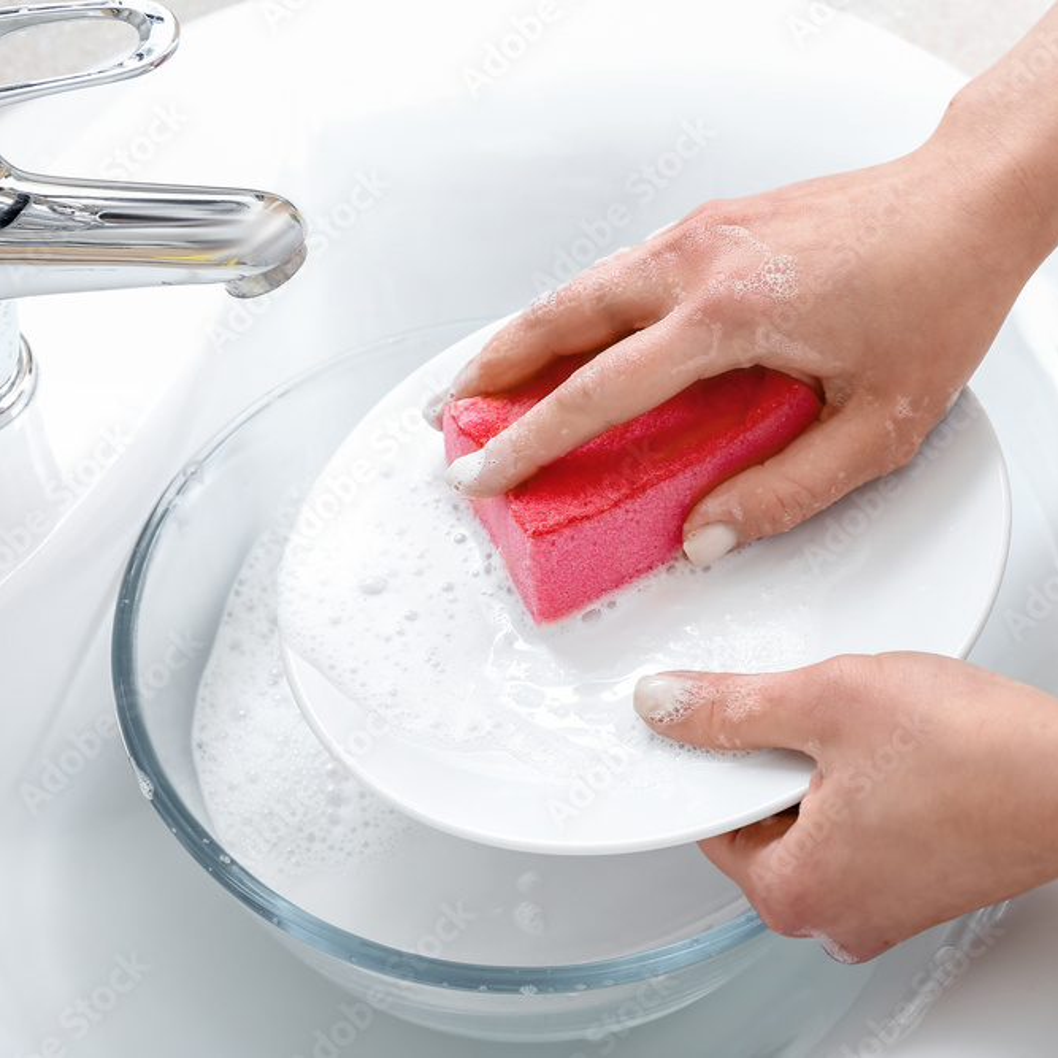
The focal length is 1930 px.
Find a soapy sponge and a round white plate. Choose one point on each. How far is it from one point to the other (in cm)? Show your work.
Soapy sponge: pixel (624, 478), depth ≈ 50.4 cm
Round white plate: pixel (571, 679), depth ≈ 49.4 cm
Offset in the image plane ≈ 5.3 cm
Depth offset = 50.4 − 49.4 = 1.0 cm
Distance = √(offset in the image plane² + depth offset²) = √(5.3² + 1.0²) = 5.4 cm
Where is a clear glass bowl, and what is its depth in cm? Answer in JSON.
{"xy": [168, 771], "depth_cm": 50.2}
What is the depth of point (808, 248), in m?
0.521
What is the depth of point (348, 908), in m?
0.501
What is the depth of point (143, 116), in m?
0.596
